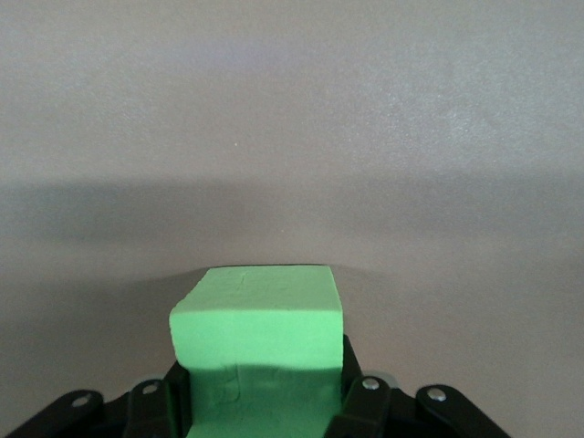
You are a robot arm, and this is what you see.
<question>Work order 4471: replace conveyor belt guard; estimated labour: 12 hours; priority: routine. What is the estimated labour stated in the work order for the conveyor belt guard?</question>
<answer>The estimated labour is 12 hours.</answer>
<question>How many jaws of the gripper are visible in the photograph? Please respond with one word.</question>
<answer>Two</answer>
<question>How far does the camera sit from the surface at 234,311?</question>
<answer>11.9 cm</answer>
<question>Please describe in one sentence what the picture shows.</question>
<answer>The picture shows a bright green block between the black jaws of a gripper, in front of a plain greyish-beige surface.</answer>
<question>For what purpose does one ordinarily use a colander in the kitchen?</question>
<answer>A colander is ordinarily used to drain water from foods such as pasta or washed vegetables.</answer>
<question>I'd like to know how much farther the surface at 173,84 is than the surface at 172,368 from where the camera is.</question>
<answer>3.2 cm</answer>
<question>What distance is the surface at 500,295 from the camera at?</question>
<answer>18.4 cm</answer>
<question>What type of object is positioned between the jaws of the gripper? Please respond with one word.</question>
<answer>Block</answer>
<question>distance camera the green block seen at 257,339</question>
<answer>12.1 cm</answer>
